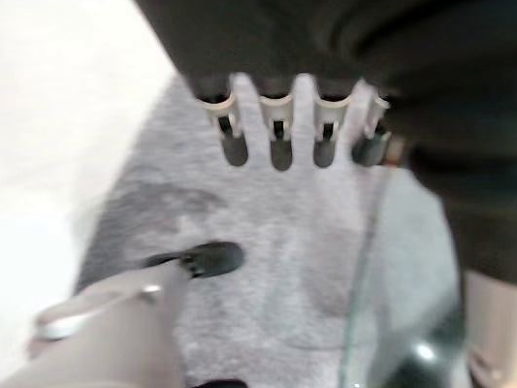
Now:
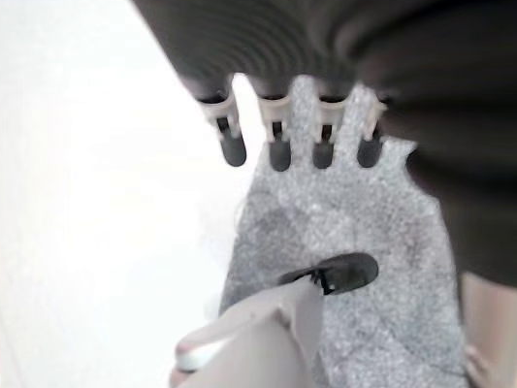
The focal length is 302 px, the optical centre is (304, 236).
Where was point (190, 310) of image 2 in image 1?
[37, 284]
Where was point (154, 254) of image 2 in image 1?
out of view
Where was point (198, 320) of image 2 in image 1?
[46, 295]
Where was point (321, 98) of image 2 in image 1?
on the gripper
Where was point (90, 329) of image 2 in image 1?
out of view
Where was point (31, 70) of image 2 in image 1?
out of view
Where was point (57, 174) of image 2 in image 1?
out of view
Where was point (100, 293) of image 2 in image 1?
out of view
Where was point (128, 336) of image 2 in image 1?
out of view
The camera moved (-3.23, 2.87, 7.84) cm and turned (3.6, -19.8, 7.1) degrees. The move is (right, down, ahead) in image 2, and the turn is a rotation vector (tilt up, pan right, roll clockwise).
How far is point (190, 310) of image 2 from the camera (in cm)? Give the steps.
Same point in image 1: (37, 284)
Lens distortion: small
With the camera's turn undone = (37, 284) rotated by (-3.6, 19.8, -7.1) degrees = (189, 314)
Disparity in y = 314 − 310 = 4 px, too small to triangulate
Depth ≈ 62.7 cm
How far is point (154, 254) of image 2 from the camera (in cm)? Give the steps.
Same point in image 1: out of view, so can't triangulate
Depth ≈ 63.6 cm
